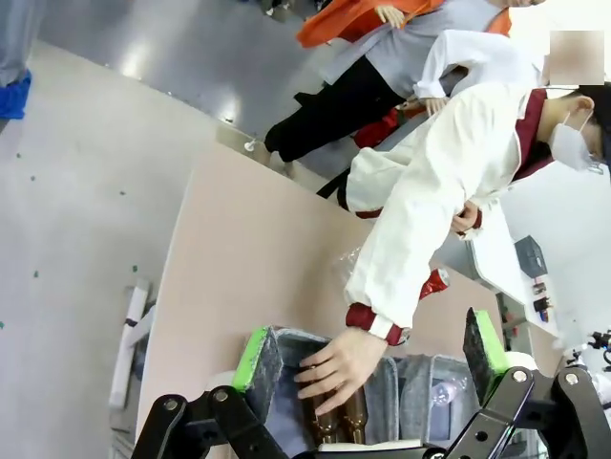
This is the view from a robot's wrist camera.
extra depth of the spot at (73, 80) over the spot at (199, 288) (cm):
83.7
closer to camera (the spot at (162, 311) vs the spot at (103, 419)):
spot at (162, 311)
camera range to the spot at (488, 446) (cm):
6.1
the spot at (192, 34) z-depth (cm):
203.1
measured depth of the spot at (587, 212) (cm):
213.2
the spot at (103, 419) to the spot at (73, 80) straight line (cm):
154.2
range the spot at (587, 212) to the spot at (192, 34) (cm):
329.0
